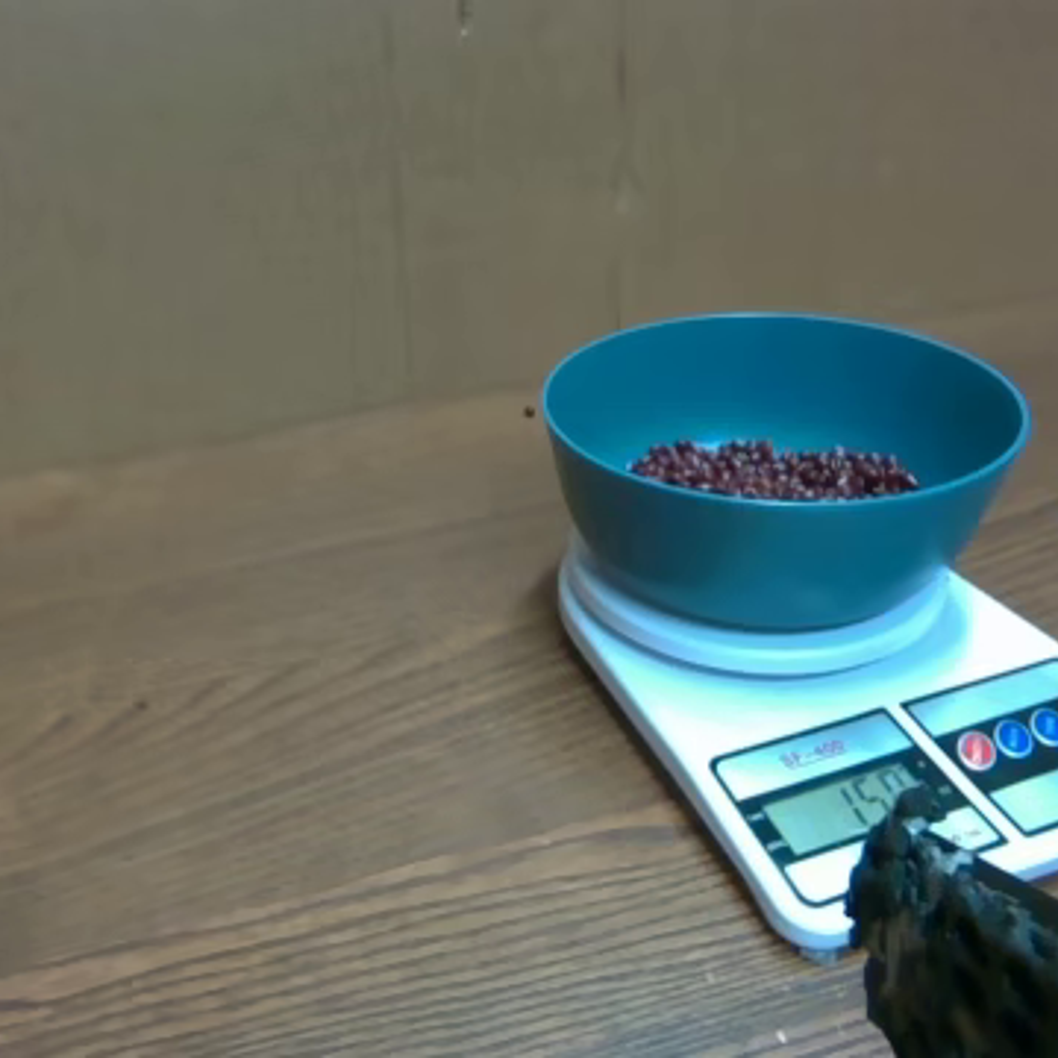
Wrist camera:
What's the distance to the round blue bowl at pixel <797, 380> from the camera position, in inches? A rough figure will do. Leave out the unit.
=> 16
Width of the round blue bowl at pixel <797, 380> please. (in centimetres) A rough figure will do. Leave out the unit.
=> 14
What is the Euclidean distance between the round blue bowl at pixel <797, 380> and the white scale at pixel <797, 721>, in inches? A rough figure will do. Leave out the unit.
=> 7
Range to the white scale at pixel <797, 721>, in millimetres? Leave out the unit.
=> 314
